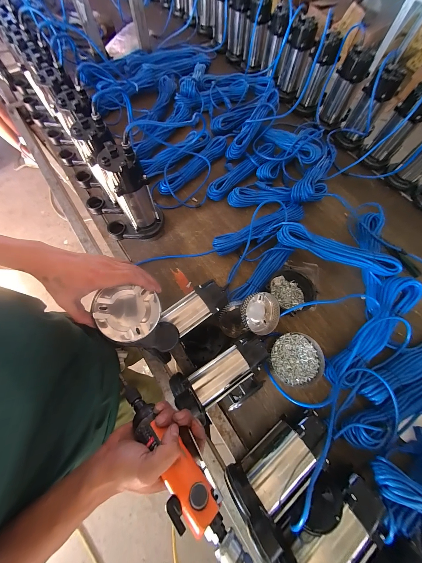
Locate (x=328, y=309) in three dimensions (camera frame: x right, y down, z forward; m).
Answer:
(0.358, 0.086, 0.598)

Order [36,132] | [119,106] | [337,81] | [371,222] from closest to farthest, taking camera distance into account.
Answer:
[371,222]
[337,81]
[119,106]
[36,132]

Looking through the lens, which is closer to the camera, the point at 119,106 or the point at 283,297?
the point at 283,297

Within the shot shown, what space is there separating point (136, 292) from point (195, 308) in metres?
0.206

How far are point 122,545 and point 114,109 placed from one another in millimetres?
2134

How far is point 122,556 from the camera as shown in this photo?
1.013m

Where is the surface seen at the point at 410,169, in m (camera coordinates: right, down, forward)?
(0.736, -0.414, 0.726)

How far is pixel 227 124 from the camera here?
84.6 cm

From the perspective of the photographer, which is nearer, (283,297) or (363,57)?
(283,297)

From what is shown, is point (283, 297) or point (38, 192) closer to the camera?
point (283, 297)

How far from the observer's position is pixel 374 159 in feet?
2.612

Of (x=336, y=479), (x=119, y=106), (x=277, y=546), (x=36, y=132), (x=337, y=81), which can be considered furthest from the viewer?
(x=36, y=132)

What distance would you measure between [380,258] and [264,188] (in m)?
0.419

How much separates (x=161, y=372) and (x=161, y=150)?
779 mm

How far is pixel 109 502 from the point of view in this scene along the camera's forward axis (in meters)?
1.056

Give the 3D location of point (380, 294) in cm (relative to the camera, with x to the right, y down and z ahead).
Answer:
(48.3, 3.6, 56.2)

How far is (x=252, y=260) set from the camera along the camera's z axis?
625mm

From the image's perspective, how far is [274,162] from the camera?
2.460 feet

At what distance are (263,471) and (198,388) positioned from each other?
0.668 feet

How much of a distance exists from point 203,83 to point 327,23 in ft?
1.652

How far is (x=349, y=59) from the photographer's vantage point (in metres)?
0.711

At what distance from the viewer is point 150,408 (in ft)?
0.894

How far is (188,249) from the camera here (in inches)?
25.94
